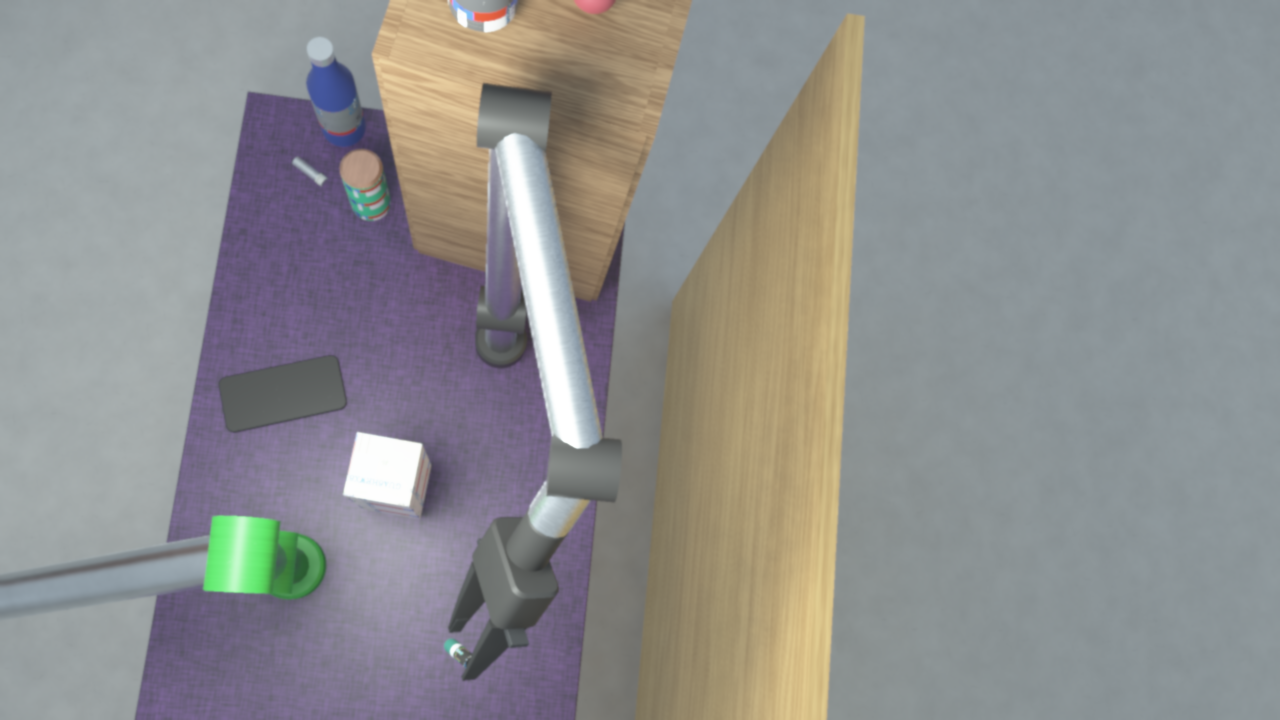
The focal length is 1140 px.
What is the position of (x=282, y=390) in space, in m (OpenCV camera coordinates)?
(-0.468, 0.040, 1.497)

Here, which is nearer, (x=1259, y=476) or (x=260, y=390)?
(x=260, y=390)

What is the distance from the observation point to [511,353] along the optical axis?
151.9cm

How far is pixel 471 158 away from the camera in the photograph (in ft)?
3.867

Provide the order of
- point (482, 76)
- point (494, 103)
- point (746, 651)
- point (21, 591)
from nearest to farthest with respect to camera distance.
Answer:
1. point (494, 103)
2. point (482, 76)
3. point (21, 591)
4. point (746, 651)

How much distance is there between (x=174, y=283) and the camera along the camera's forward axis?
7.684ft

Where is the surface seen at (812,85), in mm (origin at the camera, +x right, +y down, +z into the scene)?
(209, -333, 1387)

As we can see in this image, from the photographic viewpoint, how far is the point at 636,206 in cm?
250.4

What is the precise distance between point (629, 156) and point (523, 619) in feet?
1.426

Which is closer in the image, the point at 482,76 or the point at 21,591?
the point at 482,76

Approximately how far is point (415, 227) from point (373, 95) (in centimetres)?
113.6

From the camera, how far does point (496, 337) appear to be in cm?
143.1

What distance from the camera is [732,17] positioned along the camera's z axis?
2627 mm

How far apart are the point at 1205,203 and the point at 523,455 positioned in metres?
1.944

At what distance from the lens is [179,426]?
7.499 ft

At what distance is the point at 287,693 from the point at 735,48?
1.761m

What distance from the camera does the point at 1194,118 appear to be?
272.9 centimetres

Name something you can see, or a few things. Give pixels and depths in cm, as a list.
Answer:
- battery (310, 171): 155.6 cm
